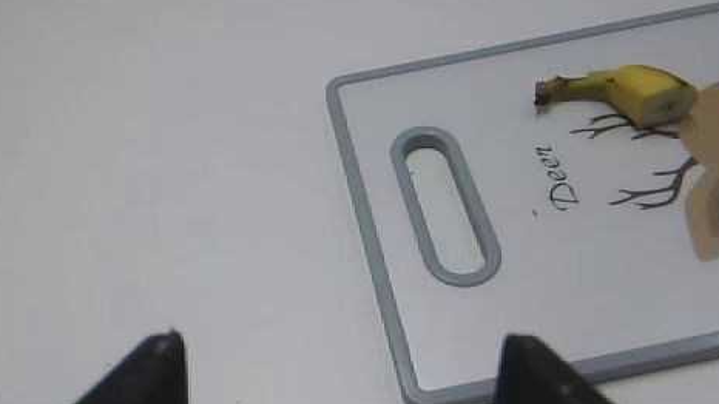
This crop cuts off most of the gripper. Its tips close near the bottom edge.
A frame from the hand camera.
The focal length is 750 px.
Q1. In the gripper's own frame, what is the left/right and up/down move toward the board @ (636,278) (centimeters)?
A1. right 15.0; down 10.1

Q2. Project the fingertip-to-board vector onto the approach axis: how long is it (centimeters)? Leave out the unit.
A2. 23.9

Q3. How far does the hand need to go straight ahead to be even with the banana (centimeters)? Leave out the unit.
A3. 31.0

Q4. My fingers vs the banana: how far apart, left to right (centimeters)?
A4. right 17.4

